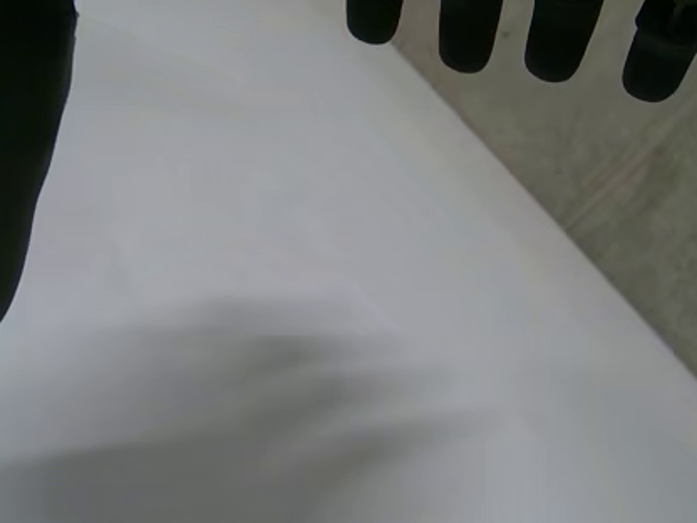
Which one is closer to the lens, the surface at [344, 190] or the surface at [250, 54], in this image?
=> The surface at [344, 190].
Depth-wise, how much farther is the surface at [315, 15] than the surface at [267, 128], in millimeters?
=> About 299 mm.
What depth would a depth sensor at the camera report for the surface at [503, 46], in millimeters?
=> About 754 mm.
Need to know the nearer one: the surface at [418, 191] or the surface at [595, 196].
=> The surface at [418, 191].
